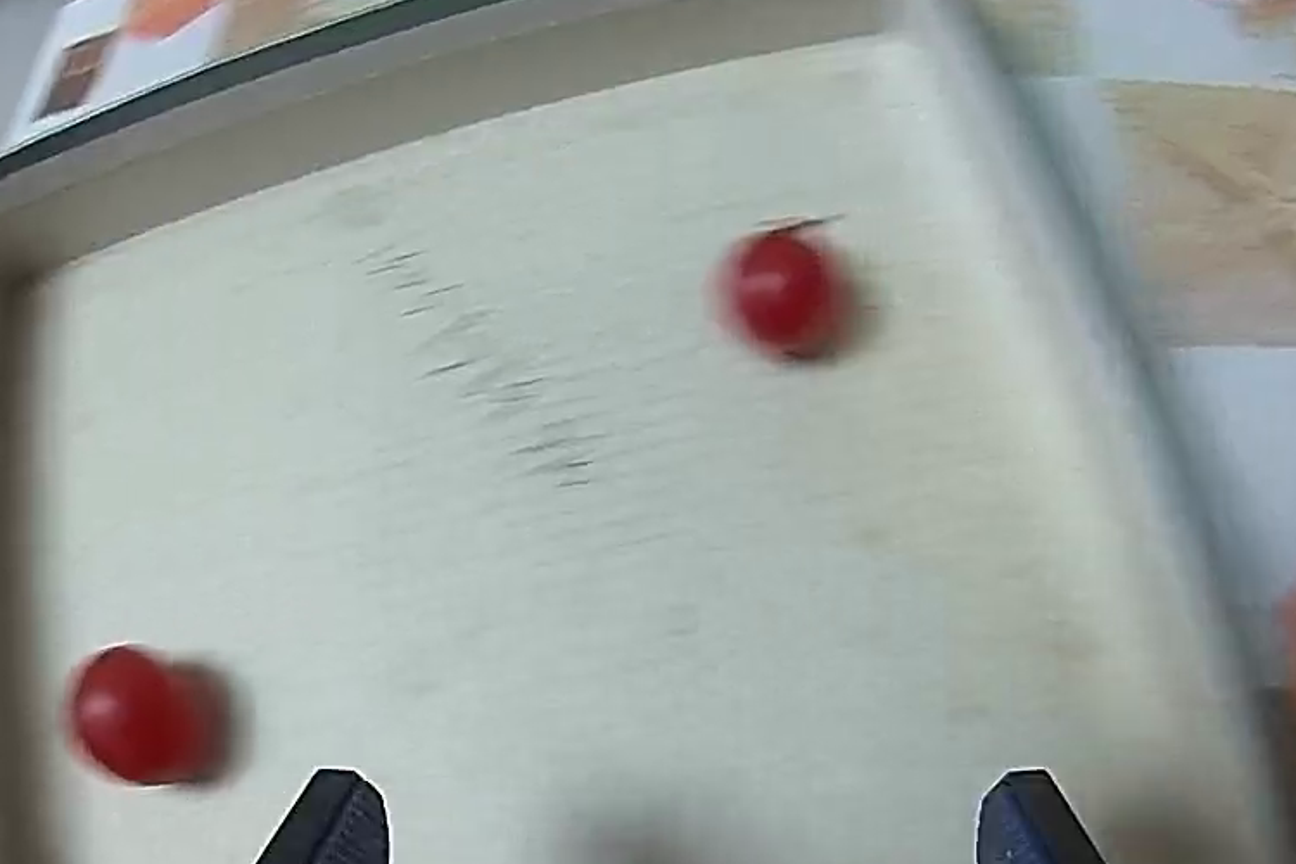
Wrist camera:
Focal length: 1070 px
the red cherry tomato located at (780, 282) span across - 0.019 m
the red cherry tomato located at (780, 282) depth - 0.167 m
